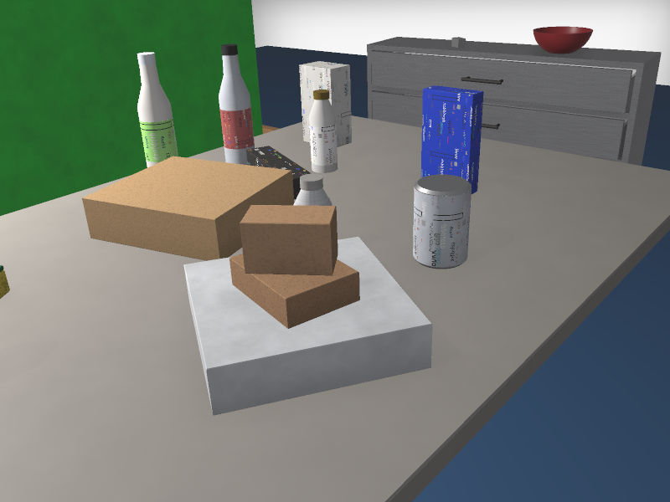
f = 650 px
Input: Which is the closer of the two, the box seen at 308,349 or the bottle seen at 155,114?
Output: The box.
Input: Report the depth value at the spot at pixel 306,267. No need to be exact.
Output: 67 cm.
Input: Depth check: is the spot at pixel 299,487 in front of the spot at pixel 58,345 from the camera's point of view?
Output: Yep.
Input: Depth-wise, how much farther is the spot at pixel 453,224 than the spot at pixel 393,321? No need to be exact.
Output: 18 cm.
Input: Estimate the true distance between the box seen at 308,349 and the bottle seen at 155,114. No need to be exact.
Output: 72 cm.
